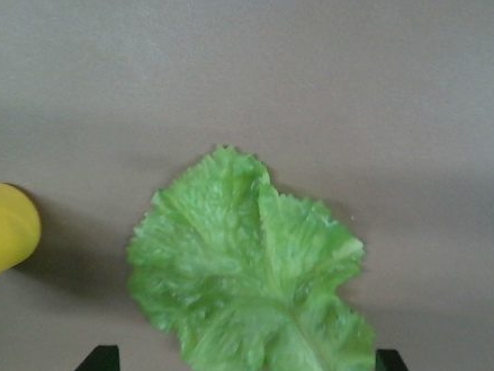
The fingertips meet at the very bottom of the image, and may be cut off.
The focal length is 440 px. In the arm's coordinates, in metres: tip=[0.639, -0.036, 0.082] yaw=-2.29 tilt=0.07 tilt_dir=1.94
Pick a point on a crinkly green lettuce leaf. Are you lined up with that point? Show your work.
Crinkly green lettuce leaf: at (254, 289)
Spot straight below the gripper: (262, 287)
Gap right in the image ≈ -0.004 m
Gap up in the image ≈ 0.000 m
Image right, in the arm's axes = (cos(yaw), sin(yaw)) = (cos(-2.29), sin(-2.29)) = (-0.659, -0.752)
Image up, in the arm's axes = (-sin(yaw), cos(yaw)) = (0.752, -0.659)
Move = gap right × image right + gap up × image up = -0.004 × (-0.659, -0.752) + 0.000 × (0.752, -0.659) = (0.003, 0.003) m
New position = tip + move = (0.639, -0.036) + (0.003, 0.003) = (0.642, -0.033) m
Length of the move = √(0.003² + 0.003²) = 0.004 m
Lined up (within 0.02 m)? 0.004 < 0.02, so yes
